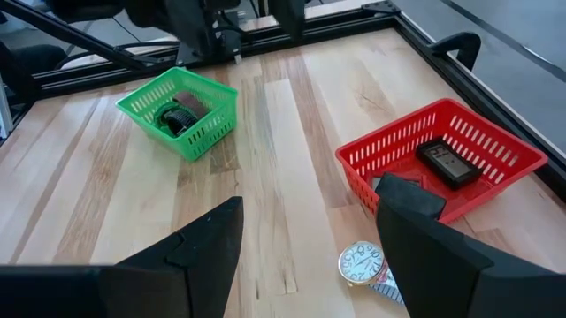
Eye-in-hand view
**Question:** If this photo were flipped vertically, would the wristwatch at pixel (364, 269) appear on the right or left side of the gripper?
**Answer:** Right

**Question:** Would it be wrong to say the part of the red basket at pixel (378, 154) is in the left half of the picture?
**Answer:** Yes

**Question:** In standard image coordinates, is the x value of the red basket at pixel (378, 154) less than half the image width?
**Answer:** No

